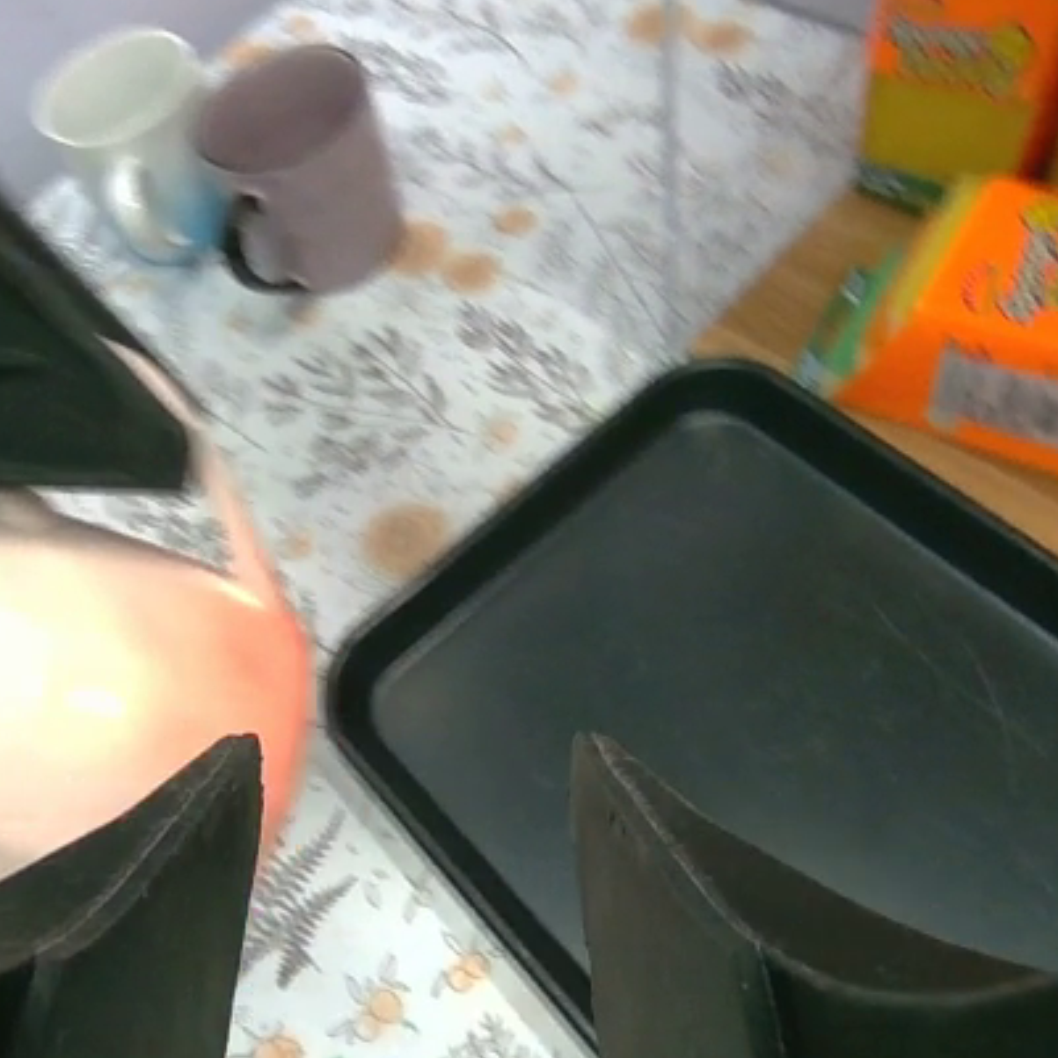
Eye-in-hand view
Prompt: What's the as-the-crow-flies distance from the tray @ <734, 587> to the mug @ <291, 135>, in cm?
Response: 31.1 centimeters

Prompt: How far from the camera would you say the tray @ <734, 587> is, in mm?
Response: 420 millimeters

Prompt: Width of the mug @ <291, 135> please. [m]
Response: 0.082 meters

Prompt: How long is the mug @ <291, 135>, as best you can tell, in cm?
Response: 11.6 centimeters

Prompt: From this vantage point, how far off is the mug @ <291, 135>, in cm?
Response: 51.1 centimeters

